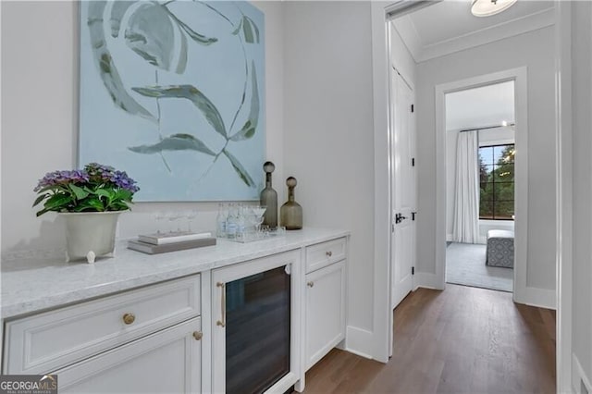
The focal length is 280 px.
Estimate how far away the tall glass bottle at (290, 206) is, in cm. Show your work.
Edge pixels: (291, 176), (291, 230)
True span ≈ 39.0 cm
Apparent span = 230 − 176 = 54 px
Distance from the camera = focal length × true span / apparent span = 280 × 39.0 / 54 = 202.2 cm
